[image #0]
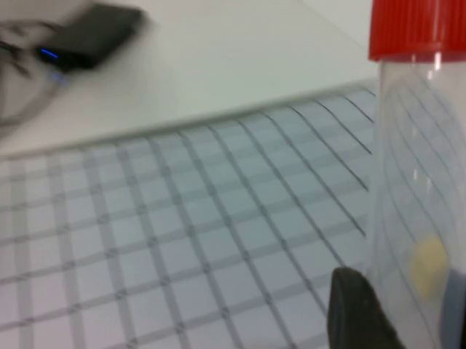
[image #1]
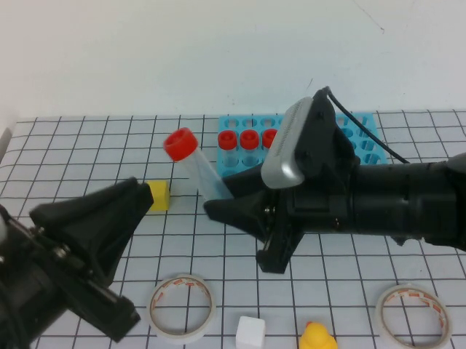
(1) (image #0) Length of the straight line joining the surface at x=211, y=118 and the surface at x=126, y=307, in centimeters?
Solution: 23.0 cm.
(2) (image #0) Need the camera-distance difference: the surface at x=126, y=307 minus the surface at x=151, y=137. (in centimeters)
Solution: -14.5 cm.
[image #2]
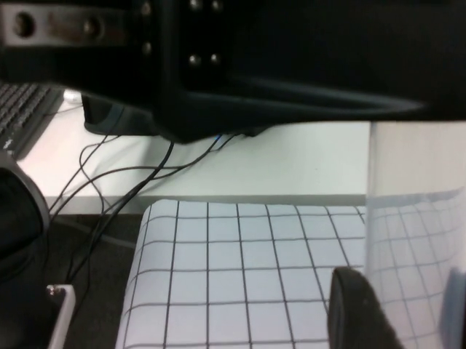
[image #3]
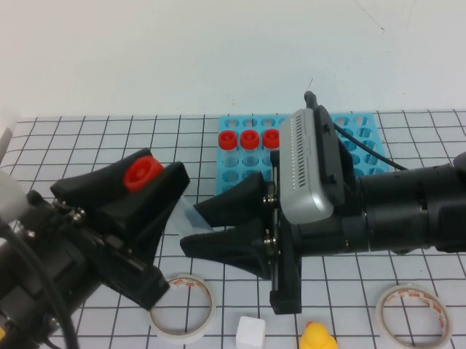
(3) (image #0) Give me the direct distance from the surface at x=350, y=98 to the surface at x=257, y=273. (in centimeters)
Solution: 25.5 cm.
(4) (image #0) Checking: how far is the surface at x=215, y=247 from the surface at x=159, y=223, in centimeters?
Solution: 5.5 cm.
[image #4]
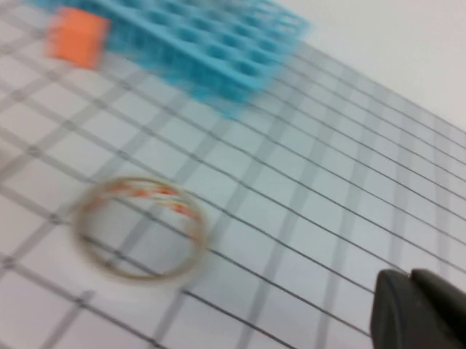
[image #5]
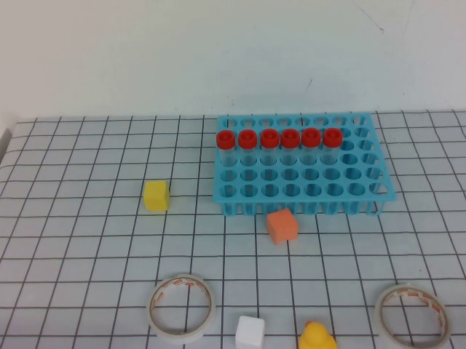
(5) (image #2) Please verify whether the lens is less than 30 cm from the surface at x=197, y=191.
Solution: No.
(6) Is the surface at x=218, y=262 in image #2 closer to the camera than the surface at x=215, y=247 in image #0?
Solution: No.
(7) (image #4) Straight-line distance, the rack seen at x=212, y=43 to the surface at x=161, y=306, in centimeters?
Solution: 26.5 cm.
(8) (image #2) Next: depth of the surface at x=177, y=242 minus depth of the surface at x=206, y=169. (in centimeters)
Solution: -9.9 cm.
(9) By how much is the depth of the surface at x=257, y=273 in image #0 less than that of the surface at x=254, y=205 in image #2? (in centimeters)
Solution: 16.7 cm.
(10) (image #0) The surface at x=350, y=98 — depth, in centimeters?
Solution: 48.8 cm.
